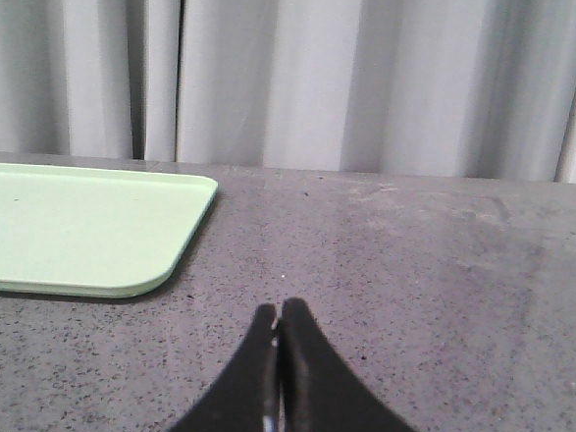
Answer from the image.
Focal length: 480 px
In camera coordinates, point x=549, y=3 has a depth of 23.1 inches.
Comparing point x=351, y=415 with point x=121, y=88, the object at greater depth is point x=121, y=88.
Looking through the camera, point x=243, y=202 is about 20.7 inches away.
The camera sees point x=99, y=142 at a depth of 25.9 inches.
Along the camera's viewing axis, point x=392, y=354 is 11.3 inches out.
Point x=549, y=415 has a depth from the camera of 9.8 inches.
